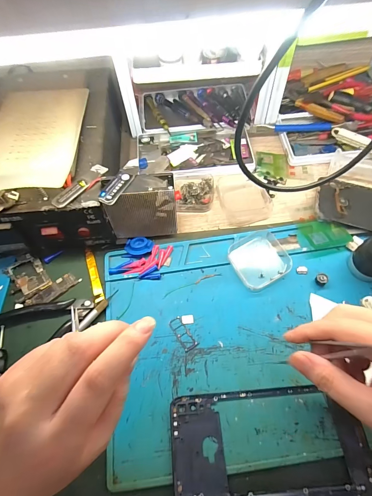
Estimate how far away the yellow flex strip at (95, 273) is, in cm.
34.1
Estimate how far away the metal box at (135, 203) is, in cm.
32.7
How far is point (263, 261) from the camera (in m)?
0.329
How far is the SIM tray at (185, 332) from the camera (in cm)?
30.2
